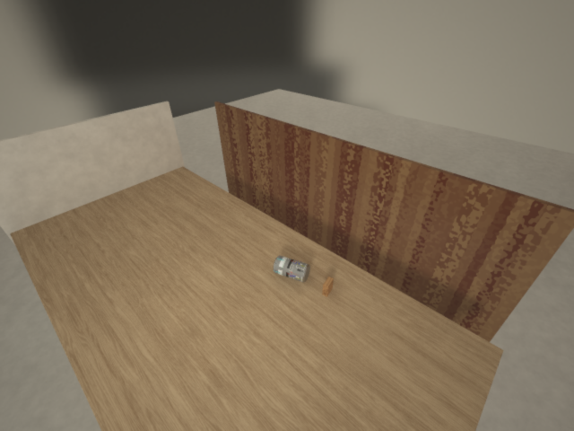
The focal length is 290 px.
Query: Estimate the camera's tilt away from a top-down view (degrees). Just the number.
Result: 53
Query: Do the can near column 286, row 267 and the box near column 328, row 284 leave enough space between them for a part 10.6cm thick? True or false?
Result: false
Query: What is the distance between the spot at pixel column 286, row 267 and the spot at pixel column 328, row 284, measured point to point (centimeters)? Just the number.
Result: 15.9
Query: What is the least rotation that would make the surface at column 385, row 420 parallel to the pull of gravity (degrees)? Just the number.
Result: 90
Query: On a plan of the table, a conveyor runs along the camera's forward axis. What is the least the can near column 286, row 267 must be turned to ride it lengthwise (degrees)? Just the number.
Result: 66
